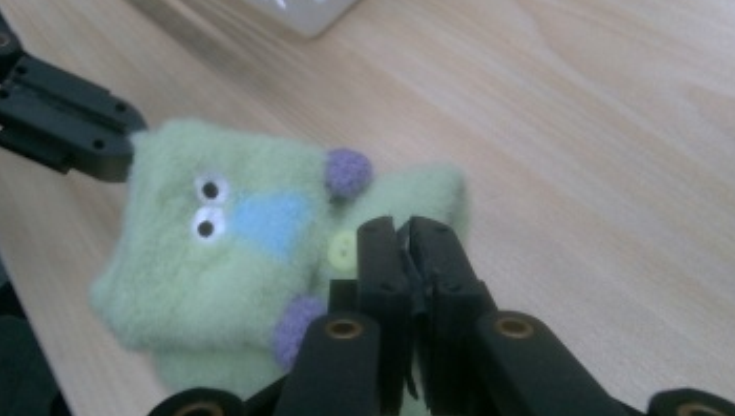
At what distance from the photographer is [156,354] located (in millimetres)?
106

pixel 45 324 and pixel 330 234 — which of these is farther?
pixel 45 324

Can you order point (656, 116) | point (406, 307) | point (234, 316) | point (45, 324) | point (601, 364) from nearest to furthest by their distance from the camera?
point (406, 307) < point (234, 316) < point (601, 364) < point (656, 116) < point (45, 324)

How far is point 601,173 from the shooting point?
168 millimetres

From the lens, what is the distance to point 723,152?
0.162 metres

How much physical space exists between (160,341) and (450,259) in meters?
0.081

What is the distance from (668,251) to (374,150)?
11.3cm

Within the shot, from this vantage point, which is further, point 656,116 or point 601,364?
point 656,116

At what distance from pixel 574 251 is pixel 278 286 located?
103mm

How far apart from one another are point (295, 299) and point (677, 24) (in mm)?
189

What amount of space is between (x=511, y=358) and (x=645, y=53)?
17.3 cm

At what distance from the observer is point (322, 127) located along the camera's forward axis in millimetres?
207

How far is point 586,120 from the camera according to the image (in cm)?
17.9

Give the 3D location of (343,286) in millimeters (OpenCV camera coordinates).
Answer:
(-5, 15, 89)

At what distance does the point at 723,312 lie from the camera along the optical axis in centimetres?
14.0

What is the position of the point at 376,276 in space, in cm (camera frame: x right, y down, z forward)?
(0.2, 1.2, 8.2)

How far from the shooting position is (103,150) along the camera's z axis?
0.134m

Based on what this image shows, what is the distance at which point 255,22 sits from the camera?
0.250 meters

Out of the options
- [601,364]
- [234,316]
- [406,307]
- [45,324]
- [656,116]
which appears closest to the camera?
[406,307]

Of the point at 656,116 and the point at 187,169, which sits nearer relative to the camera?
the point at 187,169

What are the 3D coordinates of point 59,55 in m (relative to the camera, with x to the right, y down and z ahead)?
(-0.190, -0.094, 0.279)

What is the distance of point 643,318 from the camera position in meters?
0.144

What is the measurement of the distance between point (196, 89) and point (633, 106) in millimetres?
202
